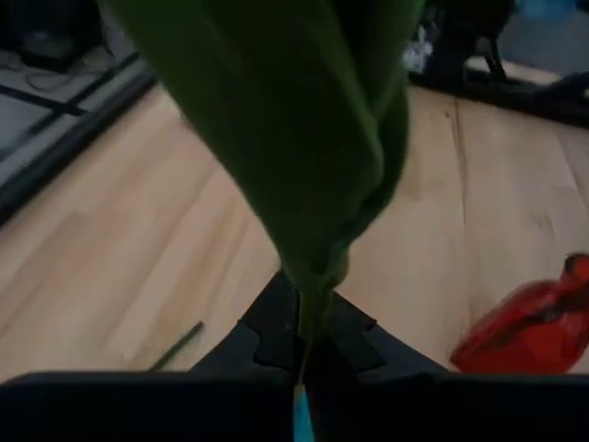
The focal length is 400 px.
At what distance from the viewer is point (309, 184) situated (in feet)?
0.212

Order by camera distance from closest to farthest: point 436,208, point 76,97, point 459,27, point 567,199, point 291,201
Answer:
point 291,201, point 436,208, point 567,199, point 459,27, point 76,97

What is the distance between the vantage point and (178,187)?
379 mm

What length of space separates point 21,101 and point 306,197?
7.093ft

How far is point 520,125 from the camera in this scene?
0.571 metres

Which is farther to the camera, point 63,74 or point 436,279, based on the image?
point 63,74

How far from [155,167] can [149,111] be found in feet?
0.348

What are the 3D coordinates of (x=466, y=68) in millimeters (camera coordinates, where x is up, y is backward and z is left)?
(227, -610, -255)

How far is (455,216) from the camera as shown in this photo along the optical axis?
0.416 m

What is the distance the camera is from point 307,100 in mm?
57

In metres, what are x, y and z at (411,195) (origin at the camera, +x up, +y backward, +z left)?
(0.026, -0.427, -0.122)

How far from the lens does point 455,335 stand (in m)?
0.318

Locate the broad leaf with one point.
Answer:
(286, 111)

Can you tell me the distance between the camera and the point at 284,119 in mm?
59

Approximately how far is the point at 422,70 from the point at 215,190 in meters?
0.392

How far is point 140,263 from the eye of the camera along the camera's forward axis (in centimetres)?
31.2

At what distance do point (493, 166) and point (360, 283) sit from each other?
265 millimetres

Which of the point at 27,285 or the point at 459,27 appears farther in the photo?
the point at 459,27
